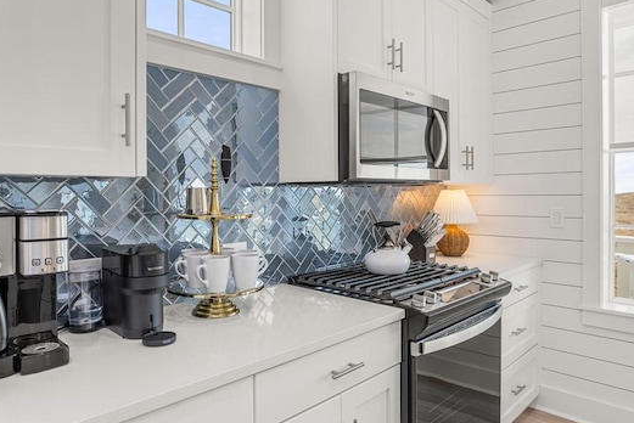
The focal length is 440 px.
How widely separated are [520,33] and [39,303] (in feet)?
9.82

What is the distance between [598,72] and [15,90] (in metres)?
2.81

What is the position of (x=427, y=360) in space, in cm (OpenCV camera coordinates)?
(38, 51, 153)

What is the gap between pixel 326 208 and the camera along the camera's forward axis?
220 centimetres

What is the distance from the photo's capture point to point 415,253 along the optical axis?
2489 millimetres

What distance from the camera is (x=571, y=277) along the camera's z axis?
2671mm

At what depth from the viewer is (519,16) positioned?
9.27 feet

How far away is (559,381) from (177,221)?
8.16ft

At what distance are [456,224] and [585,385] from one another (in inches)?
46.5

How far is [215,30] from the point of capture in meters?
1.83

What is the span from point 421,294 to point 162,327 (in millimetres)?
914

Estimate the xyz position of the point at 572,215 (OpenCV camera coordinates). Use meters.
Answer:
(1.54, 0.02, 2.65)

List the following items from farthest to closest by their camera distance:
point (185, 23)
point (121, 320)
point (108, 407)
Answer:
1. point (185, 23)
2. point (121, 320)
3. point (108, 407)

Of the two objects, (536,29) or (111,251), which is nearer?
(111,251)

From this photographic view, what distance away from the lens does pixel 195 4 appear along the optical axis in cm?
175

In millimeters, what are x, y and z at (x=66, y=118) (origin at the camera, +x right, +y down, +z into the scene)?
(-595, -221, 1029)

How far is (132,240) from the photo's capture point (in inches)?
57.5

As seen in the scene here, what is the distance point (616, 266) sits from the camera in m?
2.62

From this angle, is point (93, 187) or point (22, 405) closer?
point (22, 405)

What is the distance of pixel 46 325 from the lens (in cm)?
111

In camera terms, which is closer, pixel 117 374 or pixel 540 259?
pixel 117 374

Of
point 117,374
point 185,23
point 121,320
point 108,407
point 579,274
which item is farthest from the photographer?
point 579,274

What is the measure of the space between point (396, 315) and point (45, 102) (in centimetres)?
117
